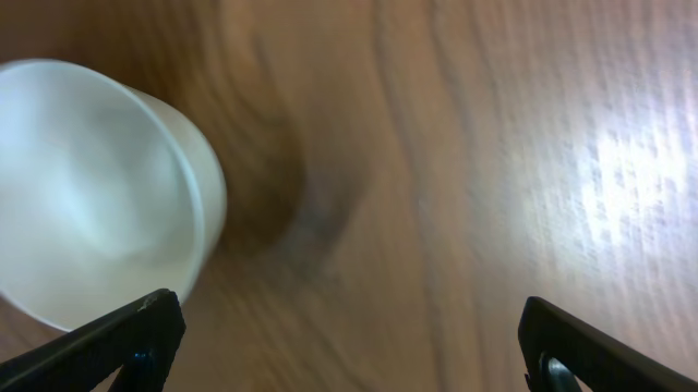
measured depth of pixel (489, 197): 0.167 meters
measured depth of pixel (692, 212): 0.157 meters
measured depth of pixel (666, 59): 0.144 meters
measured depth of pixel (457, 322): 0.184 meters
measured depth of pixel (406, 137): 0.165 meters
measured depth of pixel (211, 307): 0.202 meters
